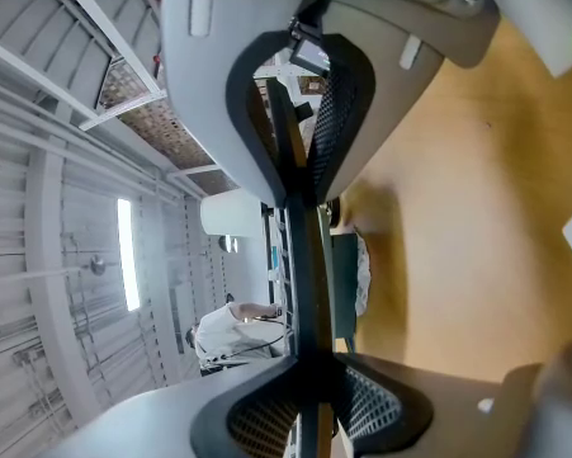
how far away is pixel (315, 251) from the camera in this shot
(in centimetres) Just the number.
10.0

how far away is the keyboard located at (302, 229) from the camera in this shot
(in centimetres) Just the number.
10.3

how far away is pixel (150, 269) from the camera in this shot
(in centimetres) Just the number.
342.0

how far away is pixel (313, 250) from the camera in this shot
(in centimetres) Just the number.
10.0

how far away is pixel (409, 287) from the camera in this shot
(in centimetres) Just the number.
30.0

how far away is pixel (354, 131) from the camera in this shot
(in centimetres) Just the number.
8.8

